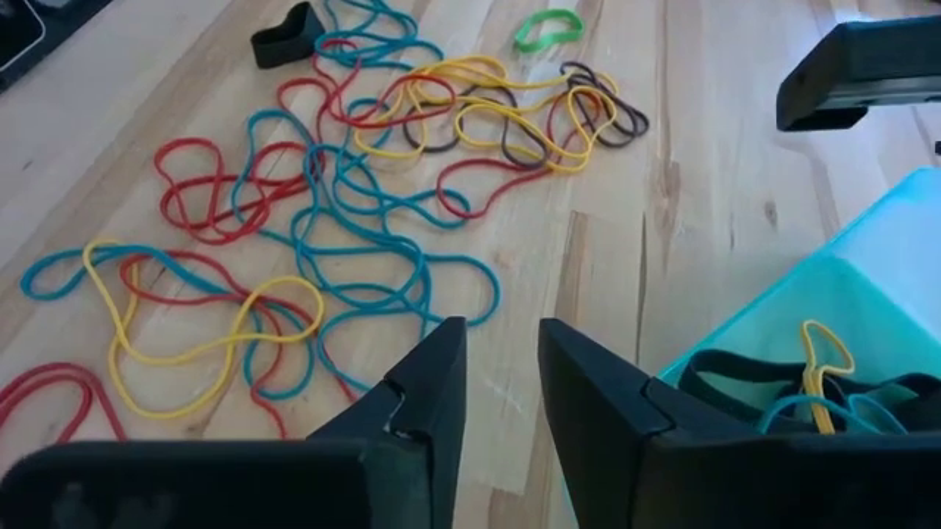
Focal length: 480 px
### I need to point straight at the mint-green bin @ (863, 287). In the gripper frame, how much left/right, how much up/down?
It's 22.2 cm right and 5.7 cm down.

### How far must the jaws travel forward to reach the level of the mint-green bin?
Around 16.1 cm forward.

